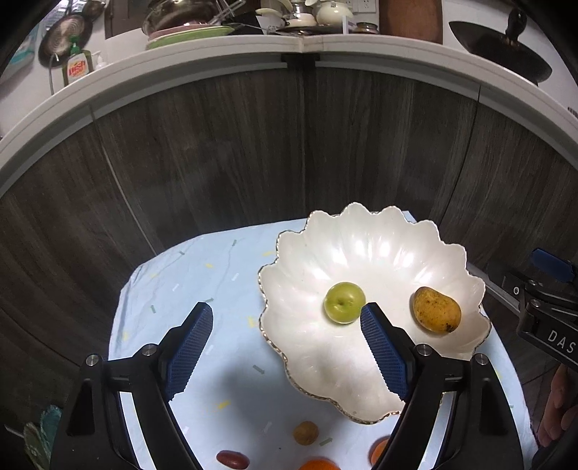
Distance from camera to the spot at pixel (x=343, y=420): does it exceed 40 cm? no
